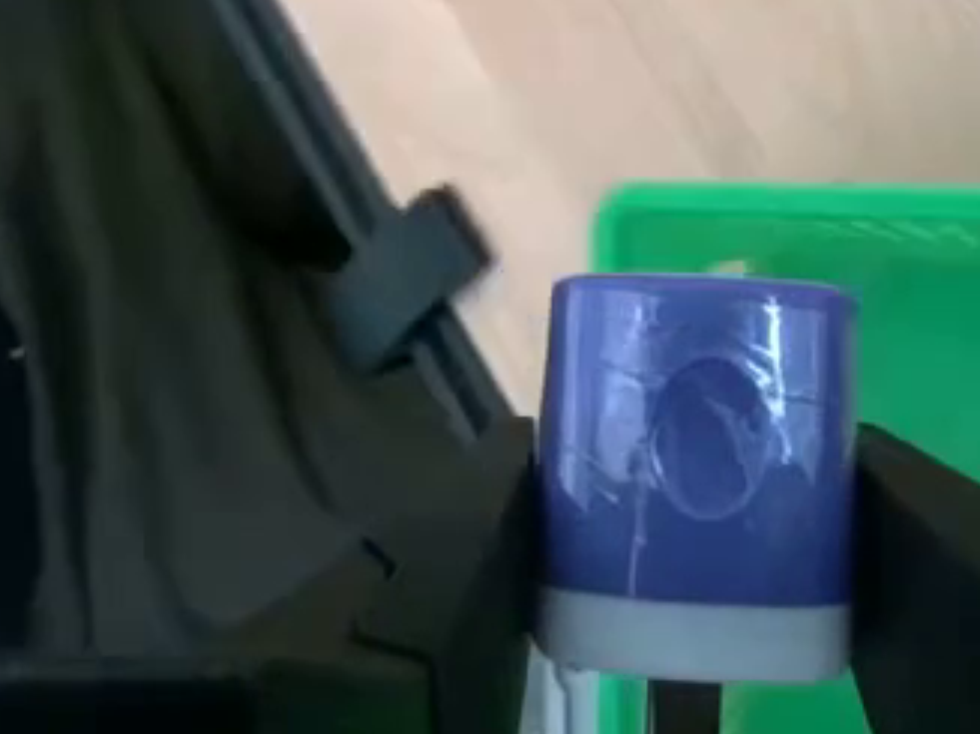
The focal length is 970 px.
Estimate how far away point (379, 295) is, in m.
0.261
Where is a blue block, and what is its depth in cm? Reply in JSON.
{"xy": [699, 450], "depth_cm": 8.3}
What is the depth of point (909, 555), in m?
0.078
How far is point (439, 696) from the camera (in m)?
0.062
